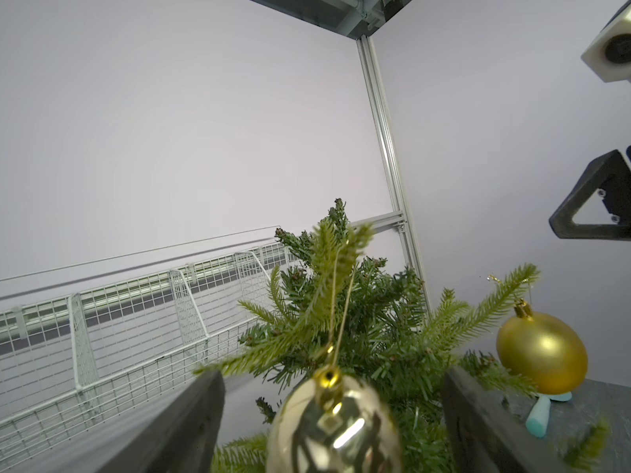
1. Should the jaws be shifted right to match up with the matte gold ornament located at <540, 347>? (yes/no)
yes
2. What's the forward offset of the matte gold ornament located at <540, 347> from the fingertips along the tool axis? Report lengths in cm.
7.8 centimetres
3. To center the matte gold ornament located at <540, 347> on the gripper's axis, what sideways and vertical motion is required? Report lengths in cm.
right 15.9 centimetres / down 7.2 centimetres
